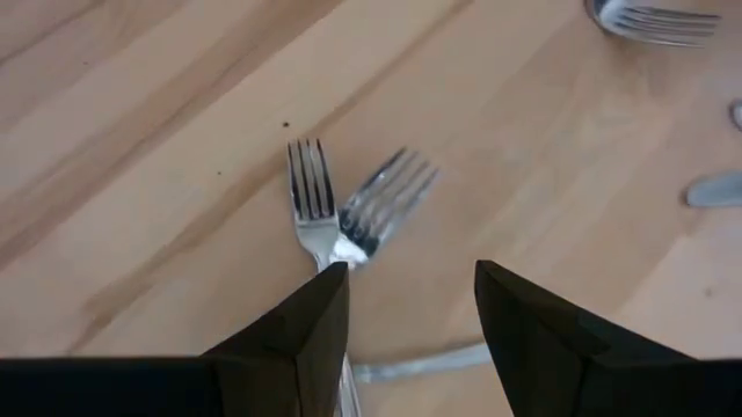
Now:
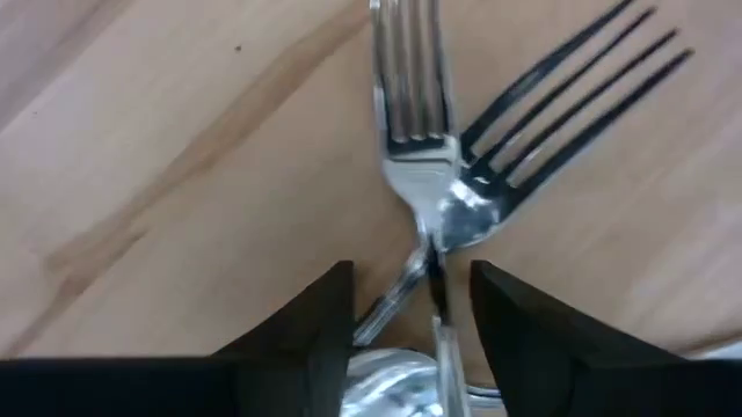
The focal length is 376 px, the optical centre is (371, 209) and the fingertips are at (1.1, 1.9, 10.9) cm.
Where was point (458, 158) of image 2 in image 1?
[339, 223]
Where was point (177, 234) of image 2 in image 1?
[173, 286]
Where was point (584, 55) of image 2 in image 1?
[394, 170]
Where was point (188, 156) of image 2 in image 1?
[184, 236]
